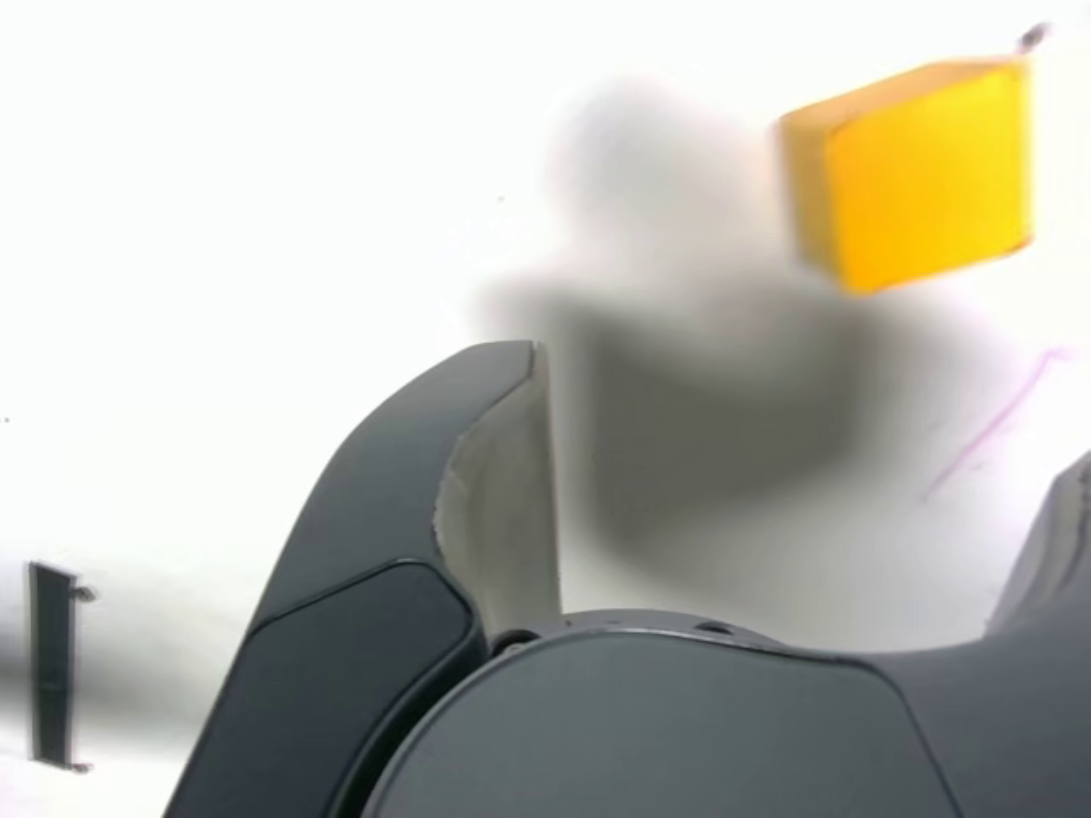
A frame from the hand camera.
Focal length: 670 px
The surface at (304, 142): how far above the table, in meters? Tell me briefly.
It's 0.000 metres up.
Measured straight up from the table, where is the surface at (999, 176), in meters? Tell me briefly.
Its height is 0.041 metres.
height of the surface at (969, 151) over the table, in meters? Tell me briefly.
It's 0.041 metres up.
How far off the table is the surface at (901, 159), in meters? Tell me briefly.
Its height is 0.041 metres.
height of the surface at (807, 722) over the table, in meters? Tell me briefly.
Its height is 0.160 metres.
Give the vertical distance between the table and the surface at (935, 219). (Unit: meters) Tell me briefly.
Its height is 0.042 metres.
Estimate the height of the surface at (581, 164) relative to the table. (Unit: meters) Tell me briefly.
It's 0.000 metres up.
